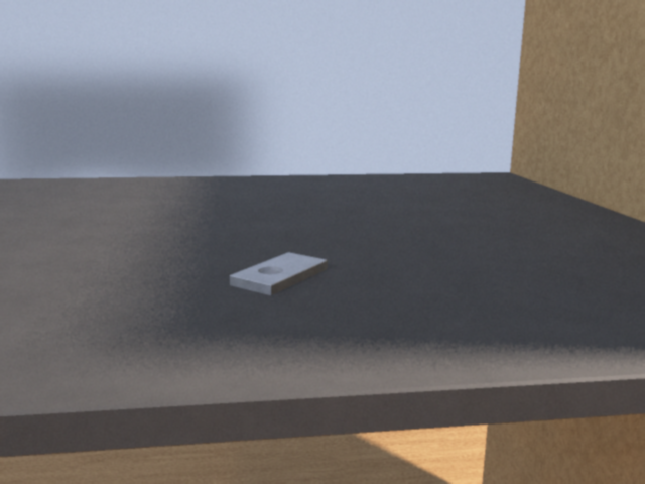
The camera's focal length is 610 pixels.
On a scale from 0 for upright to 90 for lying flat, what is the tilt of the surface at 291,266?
90 degrees

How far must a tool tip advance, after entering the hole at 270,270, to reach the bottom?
0.004 metres

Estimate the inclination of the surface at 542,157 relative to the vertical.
0 degrees

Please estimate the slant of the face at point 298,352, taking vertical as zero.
90 degrees

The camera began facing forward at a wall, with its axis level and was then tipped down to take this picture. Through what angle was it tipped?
15 degrees

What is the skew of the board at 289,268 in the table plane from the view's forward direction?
33 degrees

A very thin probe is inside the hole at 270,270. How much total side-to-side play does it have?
0.024 metres

